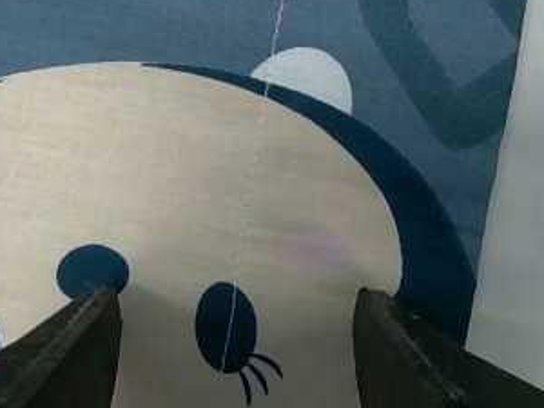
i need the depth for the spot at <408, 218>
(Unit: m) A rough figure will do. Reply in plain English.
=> I'd estimate 0.15 metres.
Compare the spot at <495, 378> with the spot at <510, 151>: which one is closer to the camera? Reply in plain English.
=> The spot at <495, 378> is closer.
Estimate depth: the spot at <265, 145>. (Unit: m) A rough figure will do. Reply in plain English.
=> Approximately 0.15 metres.
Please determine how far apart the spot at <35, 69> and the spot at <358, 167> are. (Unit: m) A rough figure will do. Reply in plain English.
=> Around 0.07 metres.
